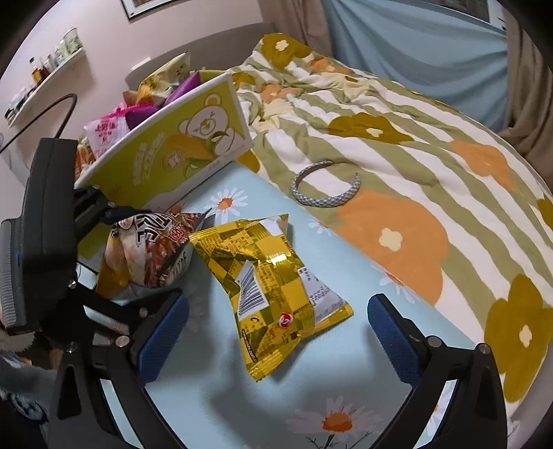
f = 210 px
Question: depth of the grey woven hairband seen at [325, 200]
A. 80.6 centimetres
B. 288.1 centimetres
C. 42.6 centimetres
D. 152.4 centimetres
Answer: C

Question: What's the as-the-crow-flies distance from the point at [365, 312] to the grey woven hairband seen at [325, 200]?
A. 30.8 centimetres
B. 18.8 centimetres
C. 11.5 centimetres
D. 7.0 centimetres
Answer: A

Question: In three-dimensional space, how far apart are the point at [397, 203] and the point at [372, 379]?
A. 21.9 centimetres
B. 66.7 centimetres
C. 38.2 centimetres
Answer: C

